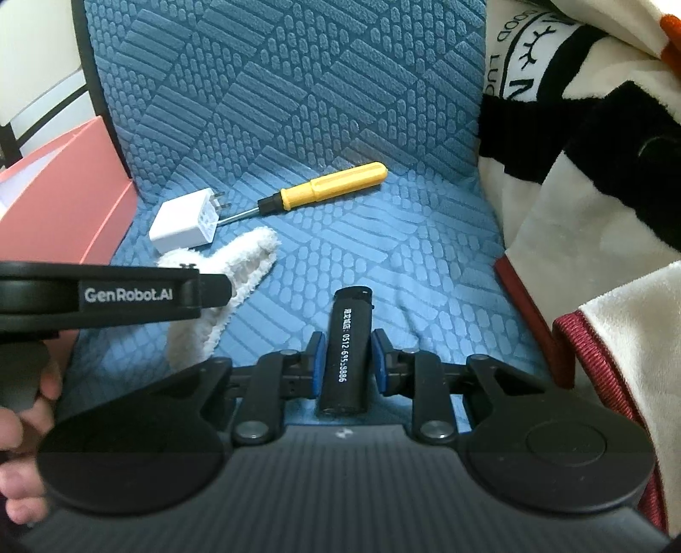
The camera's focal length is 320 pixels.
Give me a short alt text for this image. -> A gripper closes around a small black object on a blue quilted surface with a few household items nearby.
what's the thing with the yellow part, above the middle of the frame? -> a screwdriver
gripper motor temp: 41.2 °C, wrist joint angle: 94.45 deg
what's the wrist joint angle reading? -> 94.45 deg
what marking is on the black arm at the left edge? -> GenRobot.AI in white letters
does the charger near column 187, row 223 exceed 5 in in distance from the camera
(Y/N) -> Y
